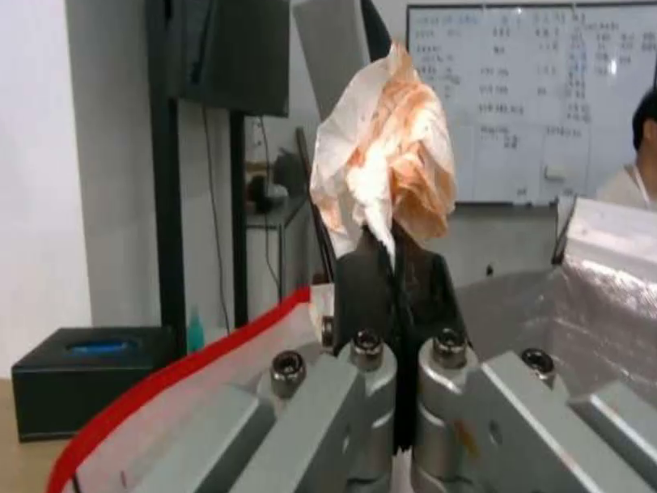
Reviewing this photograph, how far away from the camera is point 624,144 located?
8.088 feet

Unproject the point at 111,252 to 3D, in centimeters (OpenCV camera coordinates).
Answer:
(-44.2, 0.8, 83.0)

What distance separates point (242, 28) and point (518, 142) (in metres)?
2.081

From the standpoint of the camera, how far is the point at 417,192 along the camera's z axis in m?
0.137

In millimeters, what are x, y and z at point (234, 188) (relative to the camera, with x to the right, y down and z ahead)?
(-327, -153, 1409)

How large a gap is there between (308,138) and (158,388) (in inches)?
108.61

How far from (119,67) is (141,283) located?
1.162ft

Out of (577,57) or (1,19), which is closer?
(1,19)

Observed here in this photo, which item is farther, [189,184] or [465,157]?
[465,157]

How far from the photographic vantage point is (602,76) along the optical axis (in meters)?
2.408

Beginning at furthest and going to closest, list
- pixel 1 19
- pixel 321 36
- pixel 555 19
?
pixel 555 19
pixel 321 36
pixel 1 19

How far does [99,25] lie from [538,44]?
250.1cm

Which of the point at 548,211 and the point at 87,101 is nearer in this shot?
the point at 87,101

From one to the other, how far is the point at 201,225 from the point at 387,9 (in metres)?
1.931

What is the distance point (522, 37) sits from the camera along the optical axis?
7.954 feet

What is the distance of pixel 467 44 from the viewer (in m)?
2.467

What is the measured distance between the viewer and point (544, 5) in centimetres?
238.0

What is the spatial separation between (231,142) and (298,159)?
141.1 centimetres

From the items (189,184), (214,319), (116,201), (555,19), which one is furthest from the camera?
(555,19)

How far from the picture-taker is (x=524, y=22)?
2.405 metres

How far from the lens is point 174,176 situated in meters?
0.829

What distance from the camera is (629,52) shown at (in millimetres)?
2365

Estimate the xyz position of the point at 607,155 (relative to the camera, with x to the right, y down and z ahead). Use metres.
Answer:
(1.826, -0.450, 2.489)
